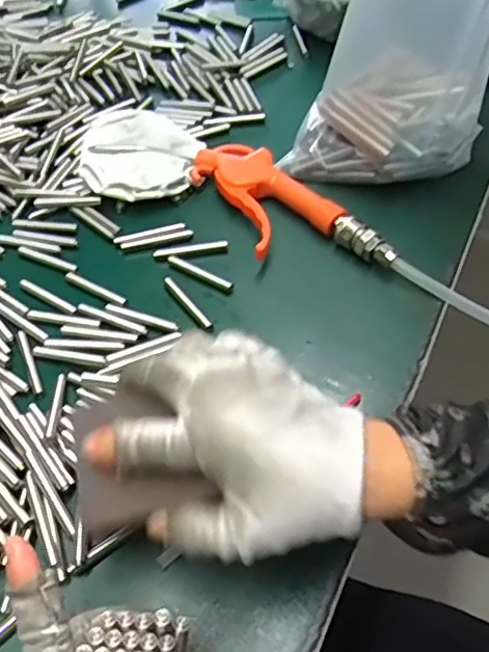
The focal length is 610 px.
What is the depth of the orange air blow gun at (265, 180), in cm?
48.1
